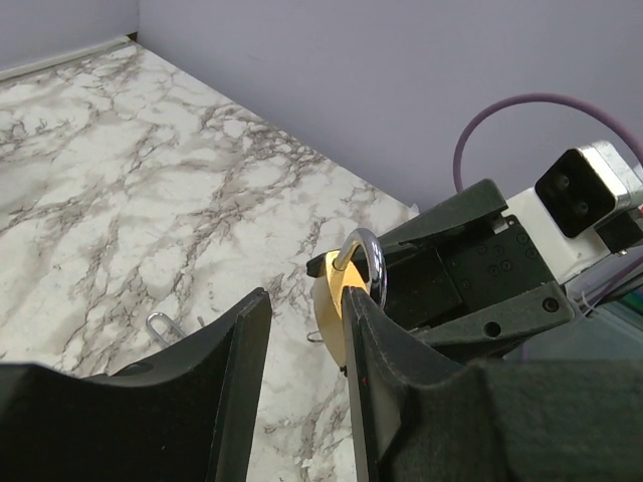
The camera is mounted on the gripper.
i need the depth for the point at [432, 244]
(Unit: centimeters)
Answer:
~24.1 cm
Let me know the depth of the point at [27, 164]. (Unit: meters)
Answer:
~0.502 m
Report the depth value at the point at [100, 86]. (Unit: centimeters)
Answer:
~64.7 cm
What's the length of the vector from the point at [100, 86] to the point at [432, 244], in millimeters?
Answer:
~652 mm
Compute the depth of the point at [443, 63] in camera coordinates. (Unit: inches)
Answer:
~24.3 in
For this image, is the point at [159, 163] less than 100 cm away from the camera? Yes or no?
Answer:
Yes
